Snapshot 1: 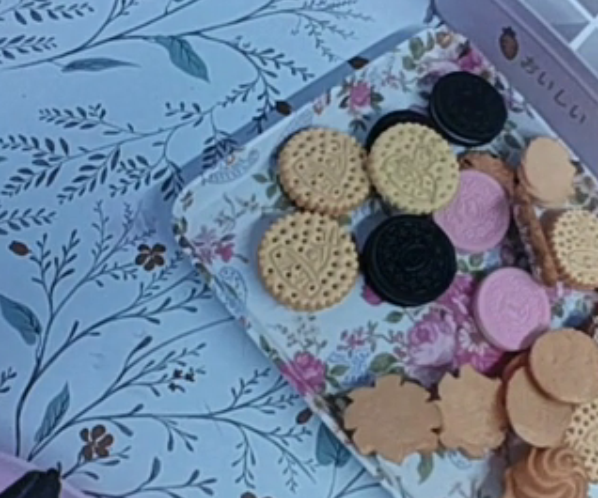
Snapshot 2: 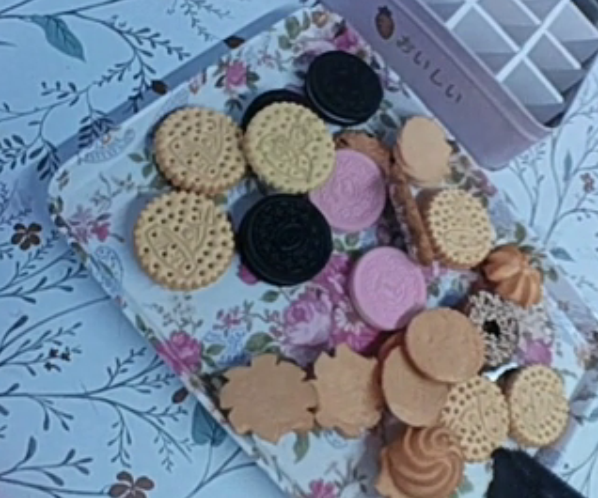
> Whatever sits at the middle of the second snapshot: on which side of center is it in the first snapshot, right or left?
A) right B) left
A
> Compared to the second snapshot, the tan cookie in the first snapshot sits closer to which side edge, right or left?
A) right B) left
A
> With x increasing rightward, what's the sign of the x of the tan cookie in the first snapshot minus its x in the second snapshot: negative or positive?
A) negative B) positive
B
